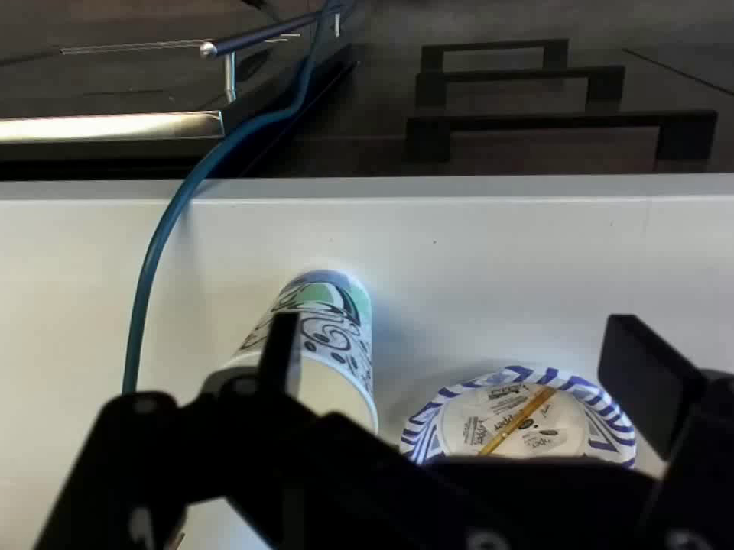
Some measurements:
Q: How far off is point <170, 254> from the wooden stick near <516, 421>? Use a full sentence.
A: Taking depth into account, the wooden stick near <516, 421> and point <170, 254> are 0.266 m apart.
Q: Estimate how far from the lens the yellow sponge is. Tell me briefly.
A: This photo doesn't show any yellow sponge.
Q: Less than 0.16 m between the lens and point <495, 190>? Return a boolean.
A: False
Q: Locate the worktop with one point.
A: <501, 253>
Q: How far back from the lens is point <173, 309>? Use a full sentence.
A: From the viewpoint of this photo, point <173, 309> is 0.390 m away.
